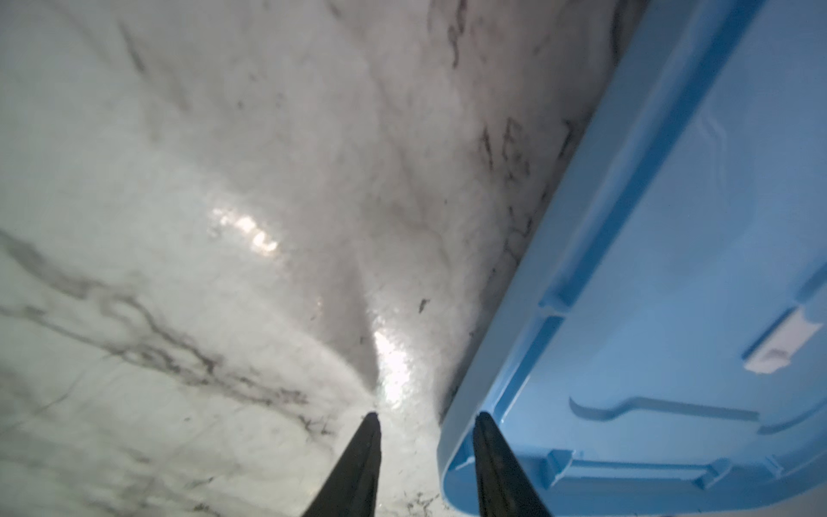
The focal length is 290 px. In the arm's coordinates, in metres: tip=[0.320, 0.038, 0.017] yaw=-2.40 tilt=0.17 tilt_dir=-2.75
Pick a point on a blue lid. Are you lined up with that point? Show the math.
Blue lid: pixel (647, 378)
Going straight down, the gripper lands at: (416, 397)
Offset right in the image: about 0.091 m
Offset up in the image: about -0.002 m
Image right, in the arm's axes = (cos(yaw), sin(yaw)) = (cos(-2.40), sin(-2.40)) = (-0.737, -0.675)
Image up, in the arm's axes = (-sin(yaw), cos(yaw)) = (0.675, -0.737)
Move = offset right * image right + offset up * image up = 0.091 * (-0.737, -0.675) + (-0.002) * (0.675, -0.737) = (-0.068, -0.060) m
New position = tip + move = (0.320, 0.038) + (-0.068, -0.060) = (0.252, -0.022) m
Distance to move = sqrt((-0.068)^2 + (-0.060)^2) = 0.091 m
Lined up (within 0.02 m)? 0.091 >= 0.02, so no
